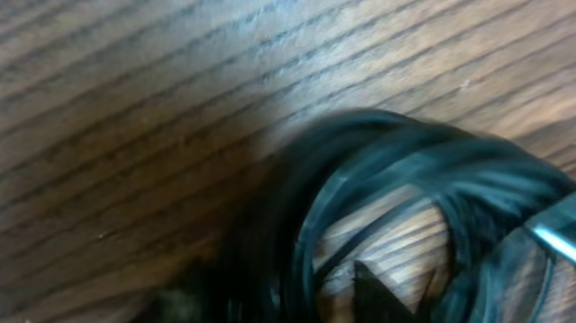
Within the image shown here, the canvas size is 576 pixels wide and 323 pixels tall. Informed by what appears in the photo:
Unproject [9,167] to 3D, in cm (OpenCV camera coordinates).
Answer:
(-6.9, 0.2, 9.1)

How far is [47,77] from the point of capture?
89 millimetres

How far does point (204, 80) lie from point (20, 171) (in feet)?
0.17

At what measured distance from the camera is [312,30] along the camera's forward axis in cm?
9.9

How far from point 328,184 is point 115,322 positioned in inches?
2.71

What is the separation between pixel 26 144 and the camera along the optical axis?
90 mm

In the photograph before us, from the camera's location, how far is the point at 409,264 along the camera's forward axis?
0.379 ft

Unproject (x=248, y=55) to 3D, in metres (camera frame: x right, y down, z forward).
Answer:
(-0.010, -0.028, 0.097)

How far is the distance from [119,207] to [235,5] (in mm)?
61

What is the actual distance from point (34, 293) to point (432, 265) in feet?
0.37

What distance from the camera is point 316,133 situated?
10.4 cm

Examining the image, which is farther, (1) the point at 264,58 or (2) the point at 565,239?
(2) the point at 565,239

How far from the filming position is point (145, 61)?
92 mm

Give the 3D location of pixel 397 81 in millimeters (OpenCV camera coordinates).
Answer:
(31, -23, 106)

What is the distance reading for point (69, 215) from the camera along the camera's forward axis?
0.10 m

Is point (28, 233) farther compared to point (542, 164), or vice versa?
point (542, 164)

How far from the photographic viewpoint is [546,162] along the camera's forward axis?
0.391 ft

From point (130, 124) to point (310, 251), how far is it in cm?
5.9

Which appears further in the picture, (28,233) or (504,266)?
(504,266)

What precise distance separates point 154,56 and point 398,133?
6.9 cm

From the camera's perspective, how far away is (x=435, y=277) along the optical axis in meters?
0.12
